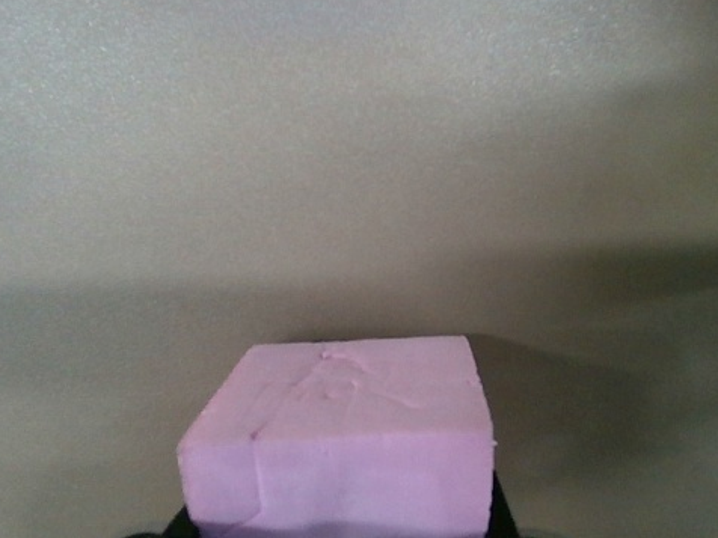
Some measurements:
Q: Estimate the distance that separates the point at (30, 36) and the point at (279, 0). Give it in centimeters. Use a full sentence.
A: The Euclidean distance from the point at (30, 36) to the point at (279, 0) measures 7 cm.
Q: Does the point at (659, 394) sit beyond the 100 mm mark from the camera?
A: Yes
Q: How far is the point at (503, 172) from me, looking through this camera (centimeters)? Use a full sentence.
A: The z-distance from the camera to the point at (503, 172) is 17 cm.
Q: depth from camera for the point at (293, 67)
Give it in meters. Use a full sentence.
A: In camera coordinates, the point at (293, 67) has a depth of 0.16 m.
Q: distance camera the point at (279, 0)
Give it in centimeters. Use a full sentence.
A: The point at (279, 0) appears at a camera distance of 16 cm.
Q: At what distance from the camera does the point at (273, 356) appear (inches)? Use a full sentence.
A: Along the camera's viewing axis, the point at (273, 356) is 6 in out.
